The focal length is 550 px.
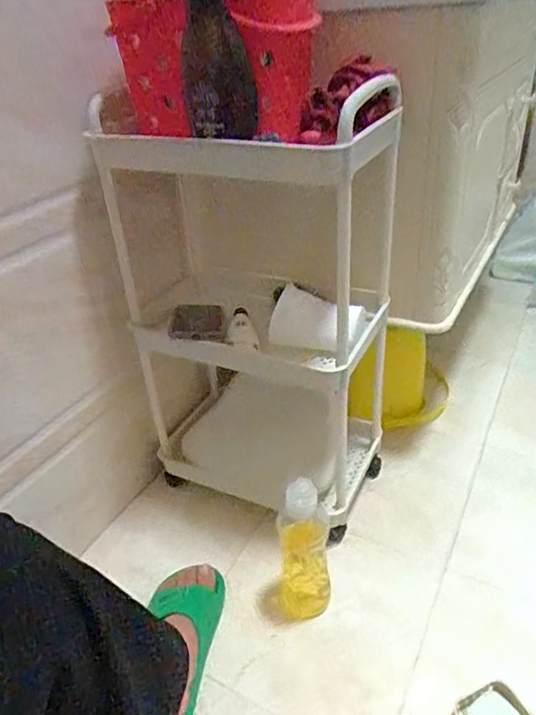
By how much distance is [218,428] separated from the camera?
1.017 m

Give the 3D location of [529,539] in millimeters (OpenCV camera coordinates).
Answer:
(415, 289, 872)

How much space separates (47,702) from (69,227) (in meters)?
0.562

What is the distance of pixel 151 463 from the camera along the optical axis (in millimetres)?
1007

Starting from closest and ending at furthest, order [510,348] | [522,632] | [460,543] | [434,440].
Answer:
[522,632], [460,543], [434,440], [510,348]

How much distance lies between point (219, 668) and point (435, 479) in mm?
494

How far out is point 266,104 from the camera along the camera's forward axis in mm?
673

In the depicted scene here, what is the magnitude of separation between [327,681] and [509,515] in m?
0.412

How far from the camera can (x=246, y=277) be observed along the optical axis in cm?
92.8

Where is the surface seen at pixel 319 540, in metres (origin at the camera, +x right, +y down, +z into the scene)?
(0.068, 0.241, 0.722)

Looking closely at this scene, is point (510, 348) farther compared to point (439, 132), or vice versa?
point (510, 348)

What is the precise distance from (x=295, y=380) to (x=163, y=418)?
360 mm

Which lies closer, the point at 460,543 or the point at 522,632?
the point at 522,632

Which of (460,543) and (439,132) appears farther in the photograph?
(460,543)

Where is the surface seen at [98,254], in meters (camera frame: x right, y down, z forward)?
(-0.251, -0.152, 0.813)

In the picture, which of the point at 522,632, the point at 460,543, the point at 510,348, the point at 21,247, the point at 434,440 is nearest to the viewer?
the point at 21,247

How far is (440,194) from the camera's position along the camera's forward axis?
74.6 cm

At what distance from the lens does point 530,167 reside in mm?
1515

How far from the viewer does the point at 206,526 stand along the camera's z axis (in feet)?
3.058

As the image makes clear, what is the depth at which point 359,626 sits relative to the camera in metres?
0.779

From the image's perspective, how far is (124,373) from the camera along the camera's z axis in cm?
91.5

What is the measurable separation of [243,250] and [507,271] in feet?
3.364

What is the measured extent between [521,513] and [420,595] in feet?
0.792
